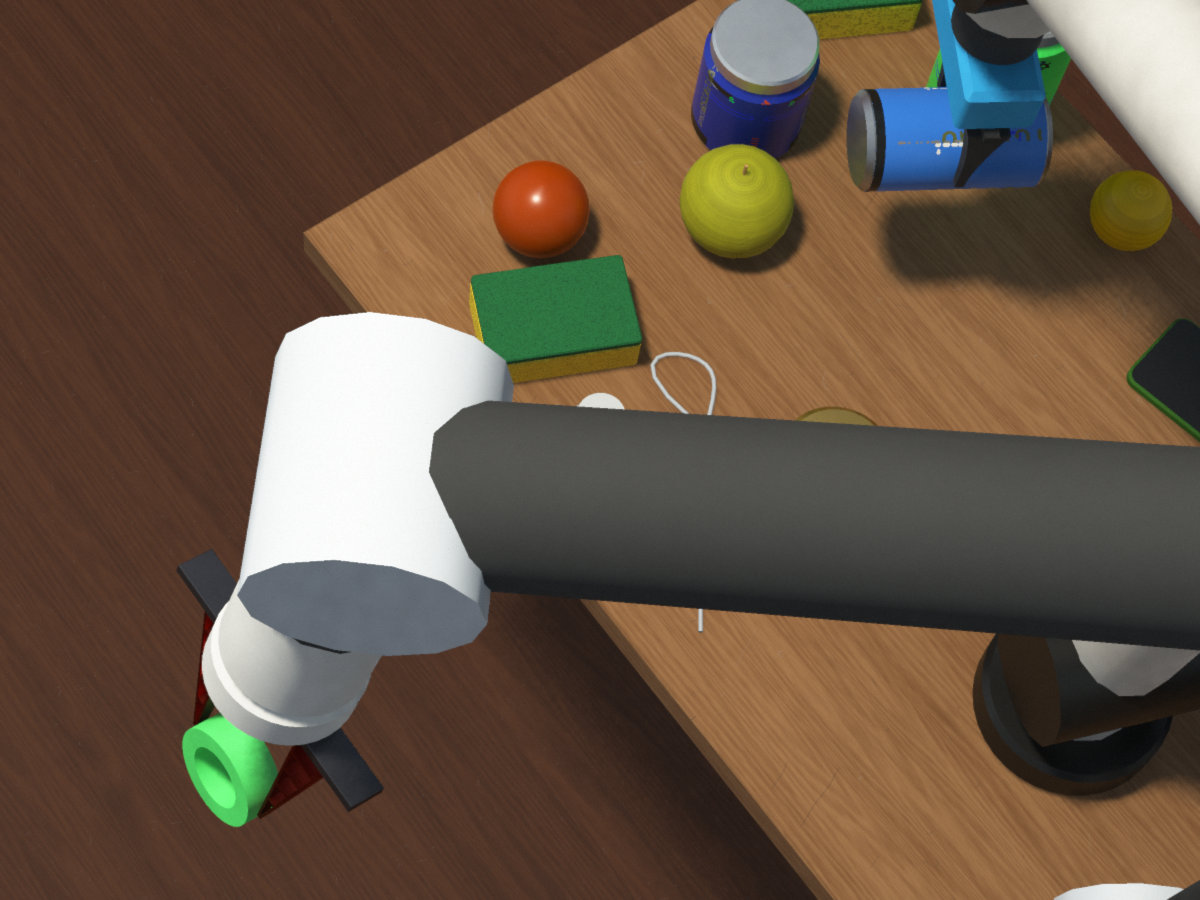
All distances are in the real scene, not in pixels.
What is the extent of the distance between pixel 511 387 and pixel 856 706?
680 millimetres

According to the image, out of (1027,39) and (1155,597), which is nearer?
(1155,597)

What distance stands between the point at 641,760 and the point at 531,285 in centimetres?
90.3

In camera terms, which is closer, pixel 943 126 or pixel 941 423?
pixel 943 126

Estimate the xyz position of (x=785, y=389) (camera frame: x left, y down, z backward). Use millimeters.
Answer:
(-127, -41, -1694)

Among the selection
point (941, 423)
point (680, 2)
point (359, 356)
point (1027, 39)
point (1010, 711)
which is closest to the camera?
point (359, 356)

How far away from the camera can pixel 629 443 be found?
2.984ft

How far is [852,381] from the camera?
170.1 centimetres

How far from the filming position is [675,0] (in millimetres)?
2861

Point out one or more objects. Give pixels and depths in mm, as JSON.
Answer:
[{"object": "ball", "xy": [1131, 210], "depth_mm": 1719}]

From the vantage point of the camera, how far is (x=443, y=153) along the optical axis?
1.751m

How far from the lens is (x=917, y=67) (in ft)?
5.963

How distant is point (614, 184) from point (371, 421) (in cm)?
85.6

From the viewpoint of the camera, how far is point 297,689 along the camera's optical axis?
40.40 inches

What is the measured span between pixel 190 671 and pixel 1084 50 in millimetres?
1413

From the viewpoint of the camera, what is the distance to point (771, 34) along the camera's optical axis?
5.559ft

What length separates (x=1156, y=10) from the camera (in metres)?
1.254

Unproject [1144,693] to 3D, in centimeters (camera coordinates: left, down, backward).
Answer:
(-32.6, 14.6, -148.3)
